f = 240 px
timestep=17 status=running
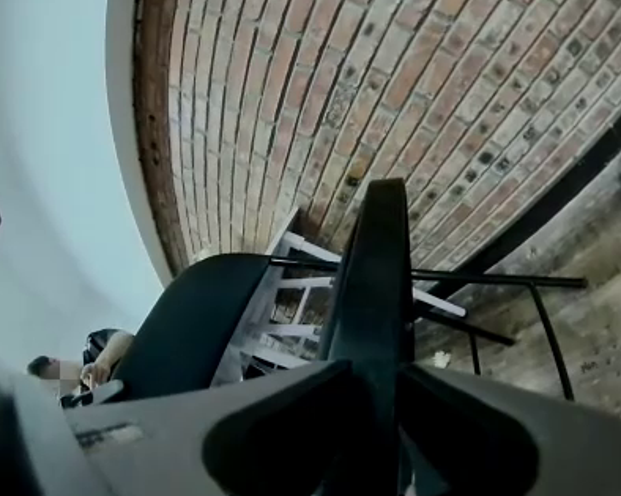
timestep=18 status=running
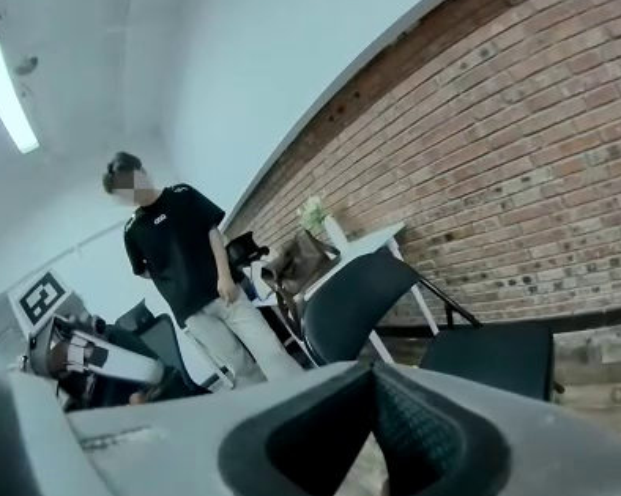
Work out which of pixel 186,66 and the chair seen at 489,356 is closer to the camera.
Going with the chair seen at 489,356.
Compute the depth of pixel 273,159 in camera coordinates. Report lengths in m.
Pixel 273,159 sits about 1.450 meters away.
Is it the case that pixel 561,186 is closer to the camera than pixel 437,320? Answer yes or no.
yes
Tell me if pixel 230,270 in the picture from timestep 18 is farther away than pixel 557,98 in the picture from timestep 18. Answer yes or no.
yes
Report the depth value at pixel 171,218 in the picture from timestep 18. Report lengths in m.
Roughly 1.238 meters.
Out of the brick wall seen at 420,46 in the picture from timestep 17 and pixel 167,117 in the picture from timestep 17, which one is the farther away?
I'd go with pixel 167,117 in the picture from timestep 17.
